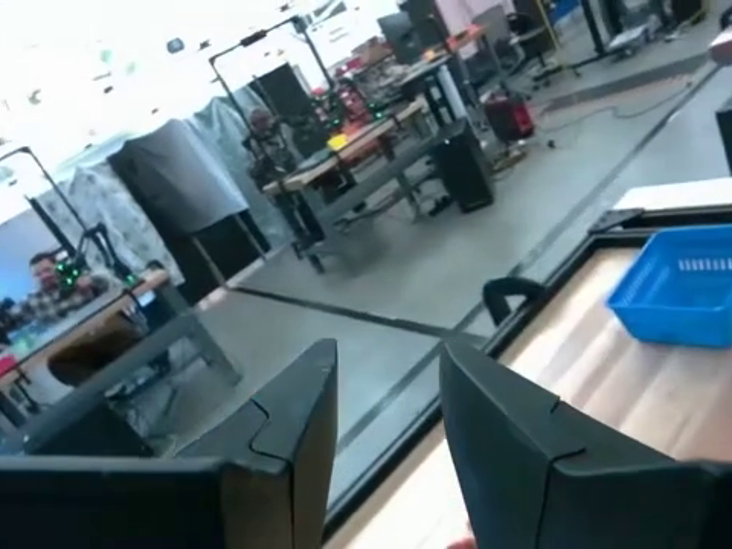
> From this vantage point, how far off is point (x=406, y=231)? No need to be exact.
Around 403 cm.
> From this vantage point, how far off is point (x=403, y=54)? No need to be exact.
Around 431 cm.
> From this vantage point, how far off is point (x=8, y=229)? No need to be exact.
Around 343 cm.
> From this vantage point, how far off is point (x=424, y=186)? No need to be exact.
Around 448 cm.
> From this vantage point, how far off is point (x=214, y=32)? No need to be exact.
Around 444 cm.
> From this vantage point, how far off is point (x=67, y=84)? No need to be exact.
Around 388 cm.
